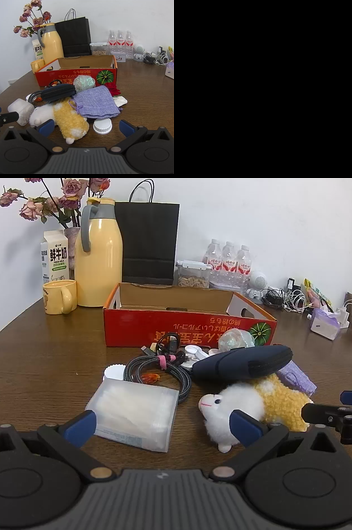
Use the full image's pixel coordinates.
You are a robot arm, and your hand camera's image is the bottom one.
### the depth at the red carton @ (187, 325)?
The red carton @ (187, 325) appears at a camera distance of 0.359 meters.

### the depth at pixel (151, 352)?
Pixel (151, 352) appears at a camera distance of 0.323 meters.

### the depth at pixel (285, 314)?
Pixel (285, 314) appears at a camera distance of 0.744 meters.

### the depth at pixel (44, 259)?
Pixel (44, 259) appears at a camera distance of 0.511 meters.

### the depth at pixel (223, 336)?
Pixel (223, 336) appears at a camera distance of 0.336 meters.

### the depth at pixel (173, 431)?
Pixel (173, 431) appears at a camera distance of 0.220 meters.

